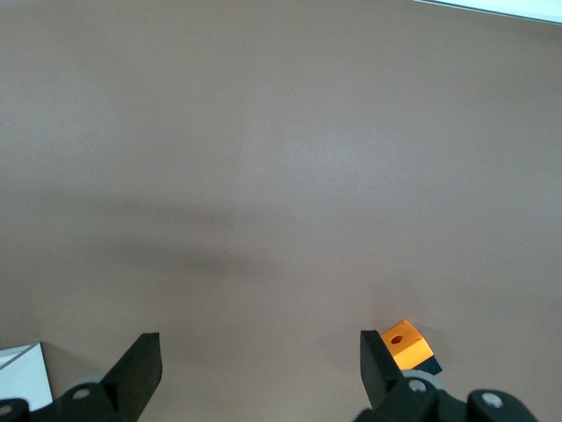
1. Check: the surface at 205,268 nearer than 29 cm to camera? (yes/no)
no
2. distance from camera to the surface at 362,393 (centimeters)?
Approximately 61.7 cm.
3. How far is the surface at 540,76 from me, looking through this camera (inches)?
Depth: 22.5 in.
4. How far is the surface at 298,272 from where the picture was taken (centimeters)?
About 59.4 cm.
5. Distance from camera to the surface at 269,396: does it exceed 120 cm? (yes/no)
no
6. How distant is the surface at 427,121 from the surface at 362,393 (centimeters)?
About 49.7 cm, straight-line.
